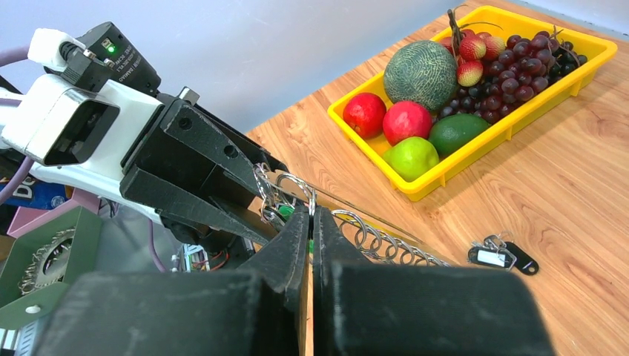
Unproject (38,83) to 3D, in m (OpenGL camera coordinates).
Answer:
(-0.134, 0.045, -0.154)

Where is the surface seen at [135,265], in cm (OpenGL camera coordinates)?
(-34.6, -17.6, -62.1)

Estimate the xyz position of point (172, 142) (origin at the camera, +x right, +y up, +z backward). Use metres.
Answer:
(-0.089, 0.022, -0.204)

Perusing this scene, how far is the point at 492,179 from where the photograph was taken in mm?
462

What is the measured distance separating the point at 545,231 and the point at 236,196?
38.7 cm

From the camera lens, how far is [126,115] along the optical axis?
0.192 metres

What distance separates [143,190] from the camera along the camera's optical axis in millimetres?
194

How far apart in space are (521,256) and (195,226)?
1.395 ft

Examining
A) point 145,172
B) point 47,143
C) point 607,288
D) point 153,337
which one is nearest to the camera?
point 153,337

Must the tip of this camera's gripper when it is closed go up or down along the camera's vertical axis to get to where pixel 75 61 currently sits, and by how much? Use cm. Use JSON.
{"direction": "up", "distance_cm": 7.6}

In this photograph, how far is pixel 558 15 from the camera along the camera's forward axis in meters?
0.620

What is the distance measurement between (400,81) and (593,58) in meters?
0.281

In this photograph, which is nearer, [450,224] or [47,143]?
[47,143]

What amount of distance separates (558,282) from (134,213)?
0.773 m

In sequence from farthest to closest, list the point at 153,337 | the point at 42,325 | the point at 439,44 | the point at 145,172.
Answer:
the point at 42,325
the point at 439,44
the point at 145,172
the point at 153,337

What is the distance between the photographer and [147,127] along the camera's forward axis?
20.1 centimetres

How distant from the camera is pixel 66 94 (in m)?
0.154

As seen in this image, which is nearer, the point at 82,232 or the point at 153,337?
the point at 153,337

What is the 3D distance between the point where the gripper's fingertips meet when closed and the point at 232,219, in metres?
0.076

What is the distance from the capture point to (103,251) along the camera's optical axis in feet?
2.238

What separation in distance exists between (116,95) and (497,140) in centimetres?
48.6

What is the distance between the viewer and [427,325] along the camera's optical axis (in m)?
0.031

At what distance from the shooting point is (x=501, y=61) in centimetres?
46.0

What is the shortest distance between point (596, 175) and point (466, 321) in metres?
0.526

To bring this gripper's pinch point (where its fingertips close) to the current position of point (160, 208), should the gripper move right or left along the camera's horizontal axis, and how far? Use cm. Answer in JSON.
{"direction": "left", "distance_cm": 8.8}

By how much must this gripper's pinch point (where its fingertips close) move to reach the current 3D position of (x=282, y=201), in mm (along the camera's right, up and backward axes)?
(-12, 2, -53)
